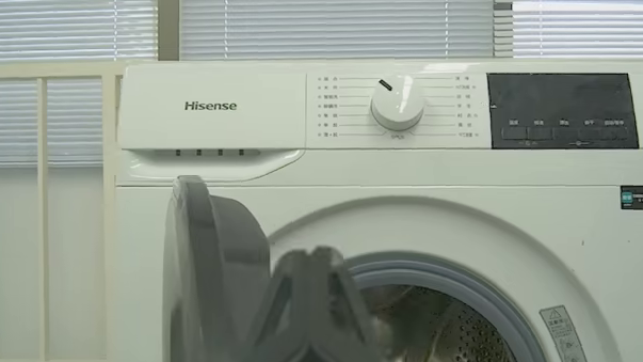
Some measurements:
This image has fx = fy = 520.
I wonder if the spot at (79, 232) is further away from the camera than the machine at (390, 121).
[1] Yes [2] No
[1] Yes
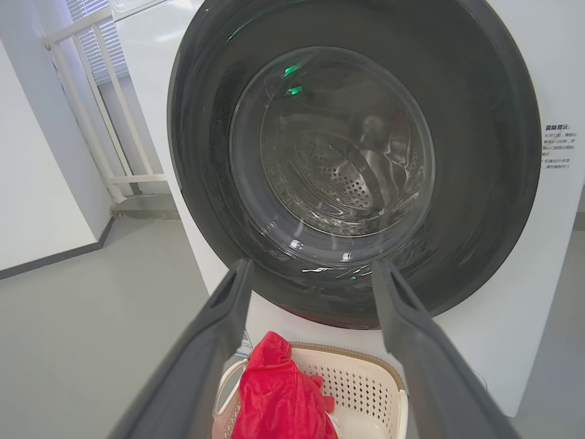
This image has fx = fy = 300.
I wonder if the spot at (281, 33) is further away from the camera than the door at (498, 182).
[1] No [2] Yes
[2] Yes
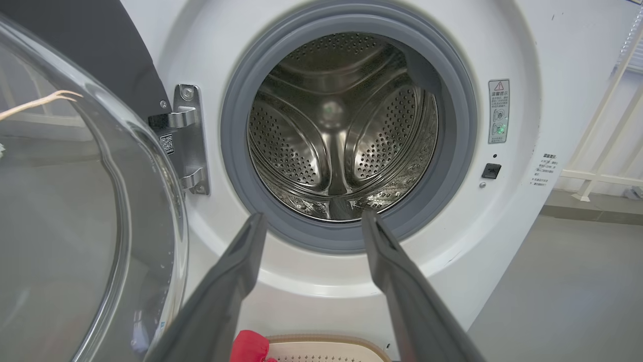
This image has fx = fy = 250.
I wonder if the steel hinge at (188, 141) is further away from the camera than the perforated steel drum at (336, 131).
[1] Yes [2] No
[2] No
